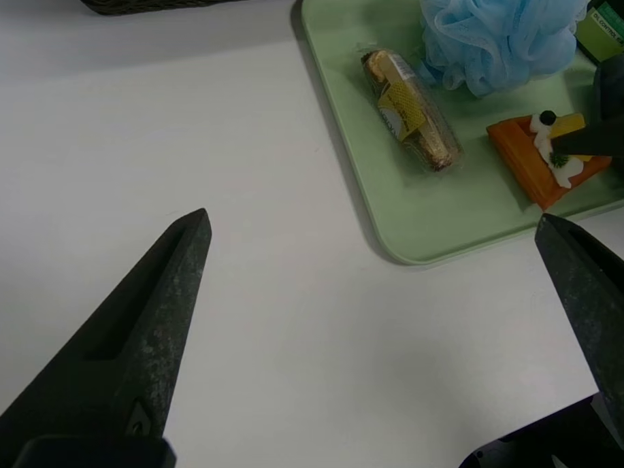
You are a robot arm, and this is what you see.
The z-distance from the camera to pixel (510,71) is 14 in.
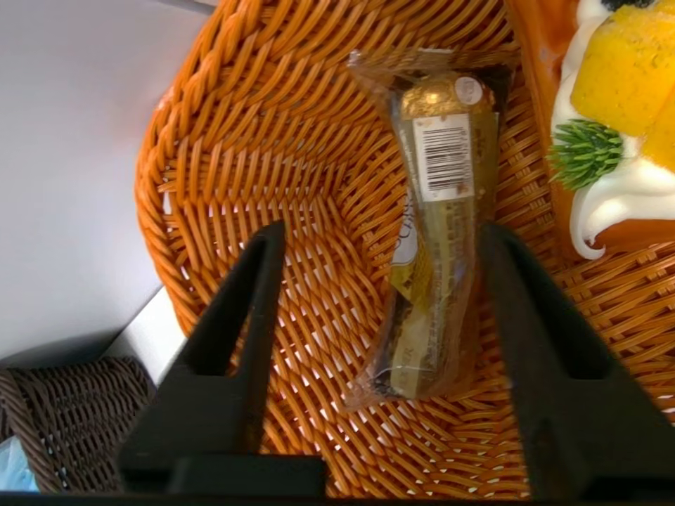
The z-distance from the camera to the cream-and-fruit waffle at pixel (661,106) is 4 in.
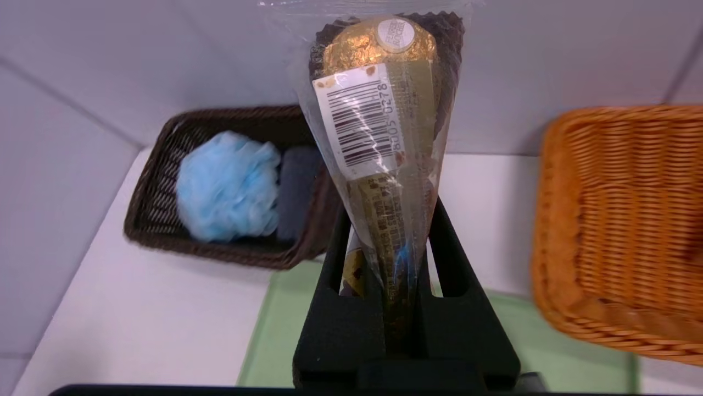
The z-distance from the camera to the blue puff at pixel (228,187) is 17 in.
